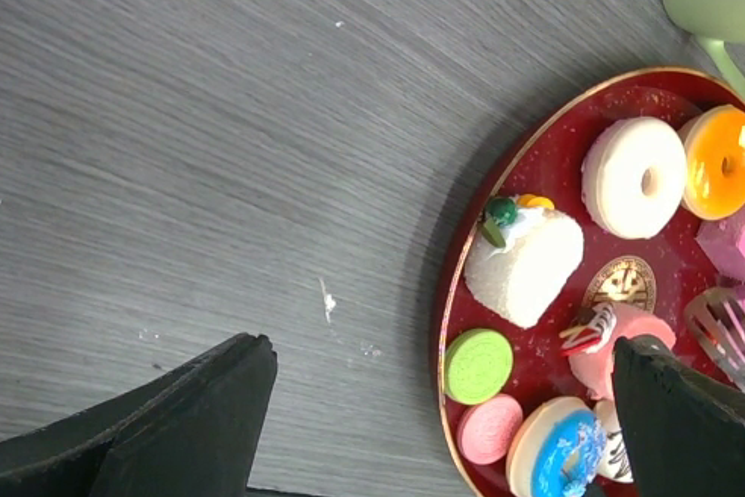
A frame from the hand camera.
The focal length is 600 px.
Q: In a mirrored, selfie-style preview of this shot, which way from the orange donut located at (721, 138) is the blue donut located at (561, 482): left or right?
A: right
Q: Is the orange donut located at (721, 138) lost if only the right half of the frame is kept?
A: no
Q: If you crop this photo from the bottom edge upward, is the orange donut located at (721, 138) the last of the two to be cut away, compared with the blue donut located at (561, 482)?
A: yes
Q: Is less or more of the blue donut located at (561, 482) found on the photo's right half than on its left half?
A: more
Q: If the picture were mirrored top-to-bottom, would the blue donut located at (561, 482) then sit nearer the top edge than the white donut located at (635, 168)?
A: yes
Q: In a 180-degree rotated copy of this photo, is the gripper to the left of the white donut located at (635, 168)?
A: no
